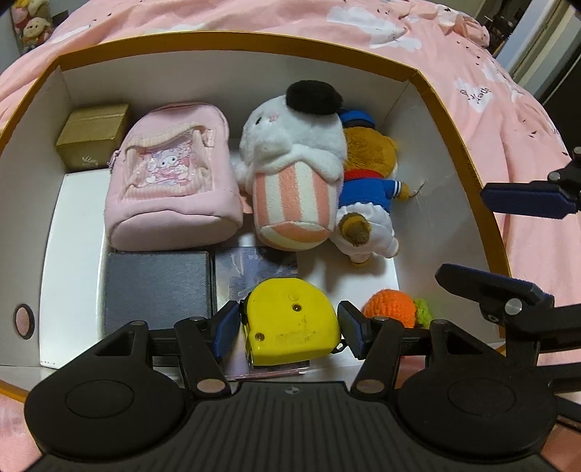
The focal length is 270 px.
<question>If you stretched a string from the spot located at (x=290, y=321) straight to the spot at (x=75, y=243), how long would it be in centimeters? No need to be exact. Don't use digits.</question>
<answer>Sixteen centimetres</answer>
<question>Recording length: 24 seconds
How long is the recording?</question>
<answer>The recording is 24 seconds long.</answer>
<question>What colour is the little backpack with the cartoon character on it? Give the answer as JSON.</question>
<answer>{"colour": "pink"}</answer>
<question>For this image, determine the depth of the spot located at (x=290, y=321). Answer in centimeters. No need to be exact. Don't use digits.</question>
<answer>Thirteen centimetres</answer>
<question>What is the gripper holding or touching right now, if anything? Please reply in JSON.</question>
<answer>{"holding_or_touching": "a rounded yellow object"}</answer>
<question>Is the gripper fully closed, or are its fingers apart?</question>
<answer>Its fingers are apart, with an object between them.</answer>
